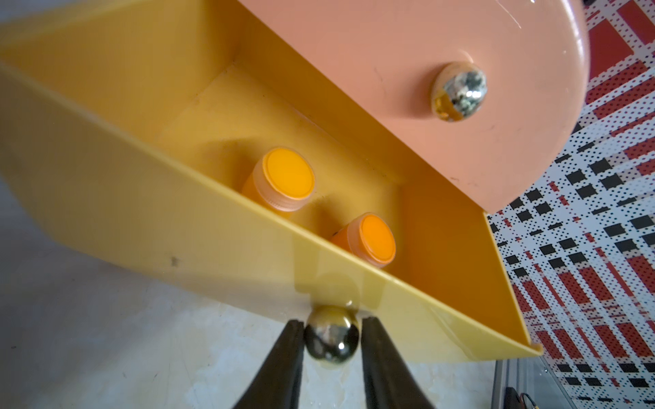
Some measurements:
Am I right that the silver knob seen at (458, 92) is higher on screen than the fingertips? Yes.
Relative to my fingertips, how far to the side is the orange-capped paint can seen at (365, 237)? 0.020 m to the right.
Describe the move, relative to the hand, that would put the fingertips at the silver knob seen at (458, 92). 0.052 m to the right; 0.083 m up; 0.042 m forward.
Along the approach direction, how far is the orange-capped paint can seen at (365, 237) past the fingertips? 0.050 m.
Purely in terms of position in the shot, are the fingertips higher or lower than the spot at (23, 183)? Lower.
